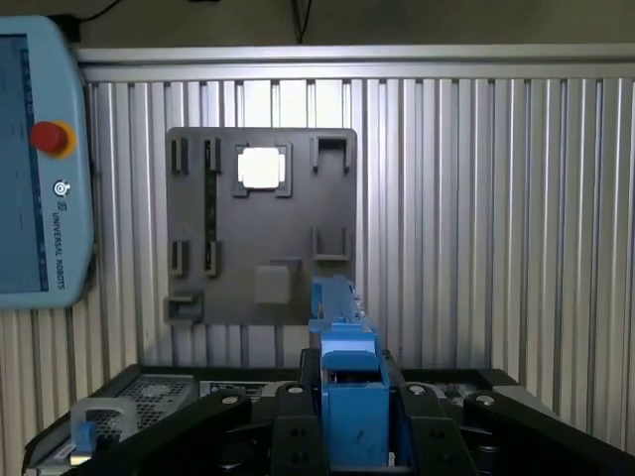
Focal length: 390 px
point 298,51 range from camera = 42.1cm
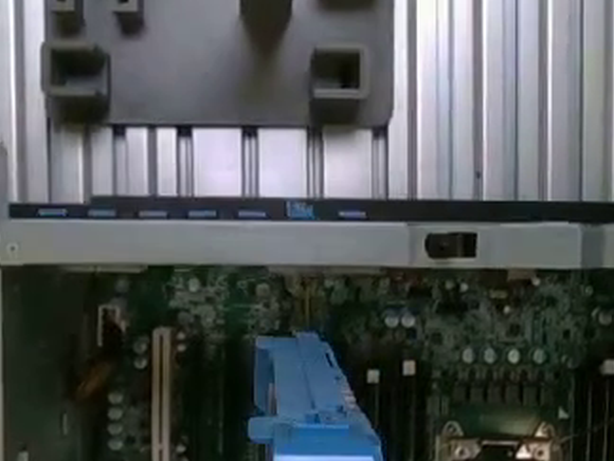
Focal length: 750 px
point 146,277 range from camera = 43.2cm
